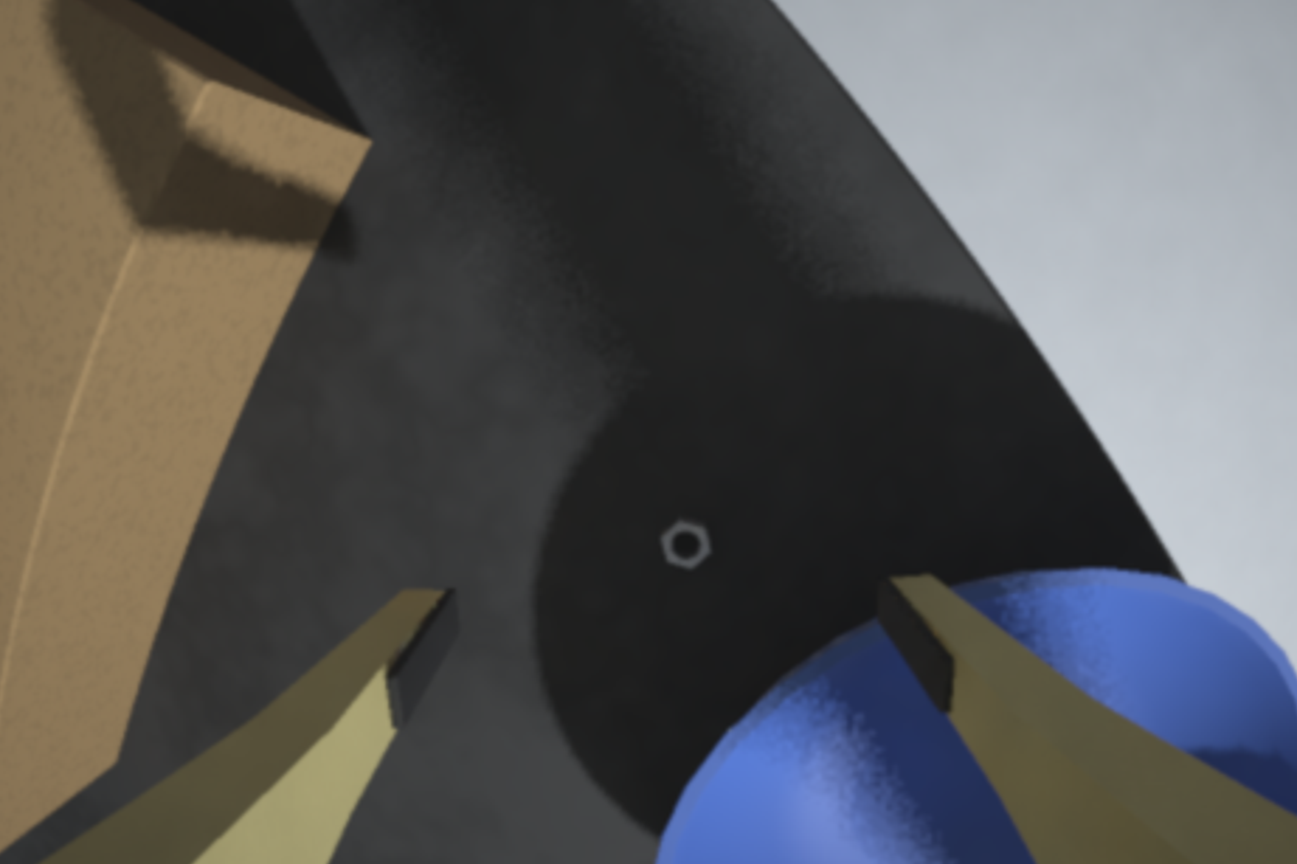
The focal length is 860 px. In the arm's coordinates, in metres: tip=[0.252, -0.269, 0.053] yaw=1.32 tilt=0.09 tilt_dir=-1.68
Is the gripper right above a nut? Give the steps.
Nut: pixel (687, 555)
Going straight down, the gripper lands at: (686, 527)
Offset right in the image ~ 0.000 m
Offset up in the image ~ -0.007 m
Image right, in the arm's axes = (cos(yaw), sin(yaw)) = (cos(1.32), sin(1.32)) = (0.248, 0.969)
Image up, in the arm's axes = (-sin(yaw), cos(yaw)) = (-0.969, 0.248)
Move = offset right * image right + offset up * image up = 0.000 * (0.248, 0.969) + (-0.007) * (-0.969, 0.248) = (0.007, -0.002) m
Goal = tip + move = (0.252, -0.269) + (0.007, -0.002) = (0.259, -0.271) m
Distance to move = sqrt(0.007**2 + (-0.002)**2) = 0.007 m
Lined up (within 0.02 m)? 0.007 < 0.02, so yes
